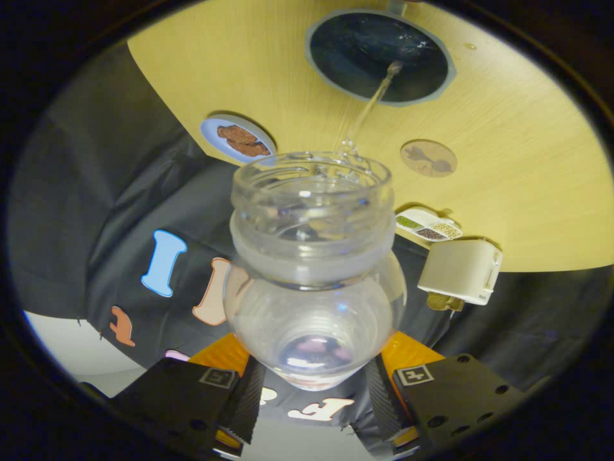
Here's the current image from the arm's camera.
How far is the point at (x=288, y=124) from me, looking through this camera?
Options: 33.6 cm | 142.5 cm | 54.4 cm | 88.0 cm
33.6 cm
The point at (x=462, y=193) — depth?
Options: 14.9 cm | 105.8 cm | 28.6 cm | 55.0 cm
28.6 cm
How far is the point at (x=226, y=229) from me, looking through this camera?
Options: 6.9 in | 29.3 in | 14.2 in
29.3 in
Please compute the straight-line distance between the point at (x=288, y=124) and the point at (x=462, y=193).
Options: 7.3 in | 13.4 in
13.4 in
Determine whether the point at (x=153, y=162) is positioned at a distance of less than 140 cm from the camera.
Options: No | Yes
Yes
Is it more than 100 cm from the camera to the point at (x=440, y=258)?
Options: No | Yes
No
